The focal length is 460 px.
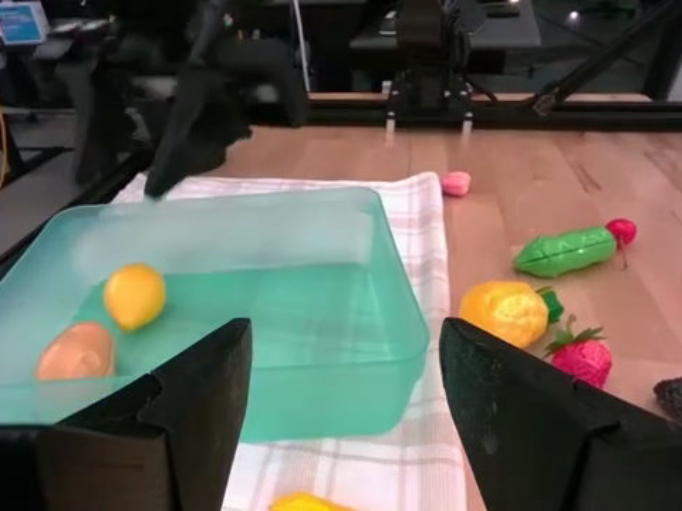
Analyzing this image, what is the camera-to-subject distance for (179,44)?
285mm

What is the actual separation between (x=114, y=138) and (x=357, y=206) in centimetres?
18.4

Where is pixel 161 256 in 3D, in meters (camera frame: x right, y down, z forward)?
(-0.154, 0.001, 0.383)

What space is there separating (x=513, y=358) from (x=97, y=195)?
20.44 inches

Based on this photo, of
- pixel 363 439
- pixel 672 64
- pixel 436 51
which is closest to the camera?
pixel 363 439

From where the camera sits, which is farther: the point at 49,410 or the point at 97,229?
the point at 97,229

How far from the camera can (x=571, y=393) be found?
0.070 meters

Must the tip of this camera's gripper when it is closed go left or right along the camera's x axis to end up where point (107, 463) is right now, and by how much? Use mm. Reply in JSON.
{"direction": "left", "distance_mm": 25}

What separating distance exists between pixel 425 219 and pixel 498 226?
0.070m

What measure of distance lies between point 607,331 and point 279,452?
0.789 ft

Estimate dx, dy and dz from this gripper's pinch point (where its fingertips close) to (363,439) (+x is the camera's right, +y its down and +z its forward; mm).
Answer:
(10, 82, 146)

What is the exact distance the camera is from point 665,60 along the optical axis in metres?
2.891

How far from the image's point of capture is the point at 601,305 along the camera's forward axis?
0.355 metres

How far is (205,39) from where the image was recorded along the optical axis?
0.894ft

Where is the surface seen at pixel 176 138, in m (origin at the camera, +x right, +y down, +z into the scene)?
(-0.094, -0.067, 0.257)

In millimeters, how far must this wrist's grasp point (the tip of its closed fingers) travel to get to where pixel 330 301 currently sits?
247

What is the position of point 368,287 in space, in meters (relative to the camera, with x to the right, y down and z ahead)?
(0.021, 0.025, 0.369)

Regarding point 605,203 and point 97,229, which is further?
point 605,203

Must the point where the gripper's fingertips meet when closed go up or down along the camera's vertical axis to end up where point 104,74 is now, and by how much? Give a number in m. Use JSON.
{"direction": "up", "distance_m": 0.139}

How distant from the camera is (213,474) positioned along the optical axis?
0.076 metres

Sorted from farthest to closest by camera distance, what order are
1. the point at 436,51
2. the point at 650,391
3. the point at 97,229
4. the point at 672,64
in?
1. the point at 672,64
2. the point at 436,51
3. the point at 97,229
4. the point at 650,391

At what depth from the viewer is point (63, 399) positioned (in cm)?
21.3

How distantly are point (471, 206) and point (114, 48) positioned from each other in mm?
351

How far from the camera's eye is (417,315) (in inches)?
9.78

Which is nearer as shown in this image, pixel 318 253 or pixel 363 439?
pixel 363 439

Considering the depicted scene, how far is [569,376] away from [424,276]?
301mm

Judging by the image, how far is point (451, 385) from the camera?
10.0 cm
